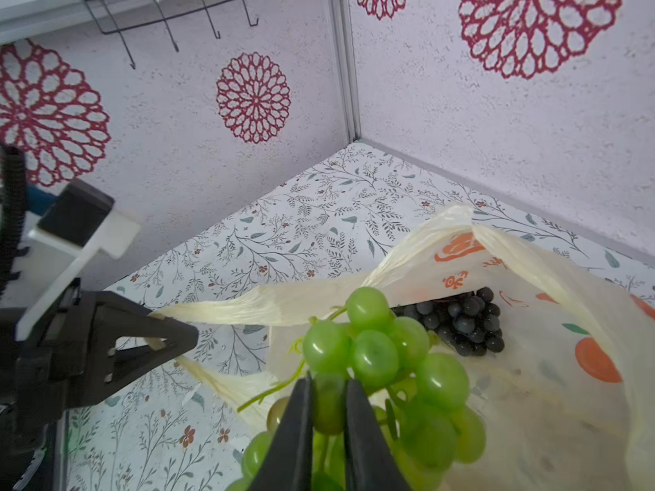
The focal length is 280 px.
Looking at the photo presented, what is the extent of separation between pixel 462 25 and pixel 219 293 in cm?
57.0

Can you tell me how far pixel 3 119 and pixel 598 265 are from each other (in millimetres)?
869

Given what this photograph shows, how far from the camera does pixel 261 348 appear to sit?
1.266ft

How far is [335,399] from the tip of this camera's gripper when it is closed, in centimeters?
1.1

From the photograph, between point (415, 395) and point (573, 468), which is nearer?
point (415, 395)

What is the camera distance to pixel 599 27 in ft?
1.05

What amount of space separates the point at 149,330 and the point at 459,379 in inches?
8.73

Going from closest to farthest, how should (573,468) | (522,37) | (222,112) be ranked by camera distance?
(573,468) < (522,37) < (222,112)

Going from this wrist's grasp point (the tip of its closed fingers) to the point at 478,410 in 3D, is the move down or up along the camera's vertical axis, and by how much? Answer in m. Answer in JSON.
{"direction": "down", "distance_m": 0.112}

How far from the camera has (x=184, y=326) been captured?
23.7cm

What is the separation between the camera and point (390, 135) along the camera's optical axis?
0.69 meters

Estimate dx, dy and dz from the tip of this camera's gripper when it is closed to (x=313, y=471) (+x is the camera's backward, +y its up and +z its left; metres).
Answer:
(0.012, -0.015, 0.005)

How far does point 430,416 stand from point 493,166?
0.54m

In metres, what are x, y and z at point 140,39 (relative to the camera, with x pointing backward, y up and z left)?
(-0.448, 0.317, 0.309)

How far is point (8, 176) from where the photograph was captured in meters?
0.15

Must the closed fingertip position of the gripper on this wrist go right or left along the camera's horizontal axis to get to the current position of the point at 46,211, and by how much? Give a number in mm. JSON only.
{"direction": "left", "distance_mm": 170}

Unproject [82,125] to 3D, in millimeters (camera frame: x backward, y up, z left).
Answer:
(-459, 188, 411)

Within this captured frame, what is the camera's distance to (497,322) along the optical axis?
0.30m

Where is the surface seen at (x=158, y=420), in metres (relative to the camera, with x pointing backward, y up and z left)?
(-0.349, -0.204, 0.212)

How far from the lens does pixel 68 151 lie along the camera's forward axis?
1.524 feet

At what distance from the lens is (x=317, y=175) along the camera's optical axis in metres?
0.65

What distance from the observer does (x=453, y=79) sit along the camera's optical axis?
0.49 meters

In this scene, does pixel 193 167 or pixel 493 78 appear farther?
pixel 193 167

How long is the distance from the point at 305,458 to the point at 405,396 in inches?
1.85

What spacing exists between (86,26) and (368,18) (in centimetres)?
49.1

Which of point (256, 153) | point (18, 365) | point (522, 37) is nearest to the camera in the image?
point (18, 365)

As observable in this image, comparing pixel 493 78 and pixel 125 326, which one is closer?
pixel 125 326
